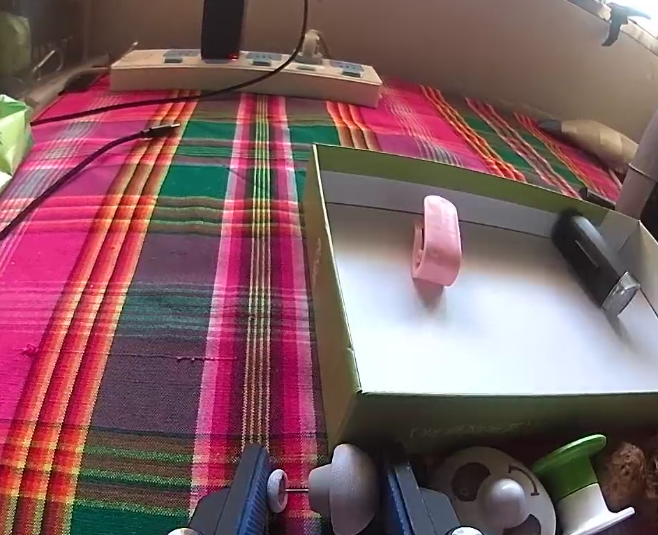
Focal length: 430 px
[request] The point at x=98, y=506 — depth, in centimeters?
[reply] 10 centimeters
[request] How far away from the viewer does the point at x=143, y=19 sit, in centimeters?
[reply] 45 centimeters
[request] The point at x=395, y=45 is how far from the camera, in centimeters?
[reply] 51 centimeters
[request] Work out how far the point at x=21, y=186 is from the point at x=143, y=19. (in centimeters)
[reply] 37 centimeters
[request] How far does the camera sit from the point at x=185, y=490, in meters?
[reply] 0.11 meters
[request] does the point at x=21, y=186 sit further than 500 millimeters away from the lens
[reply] nope
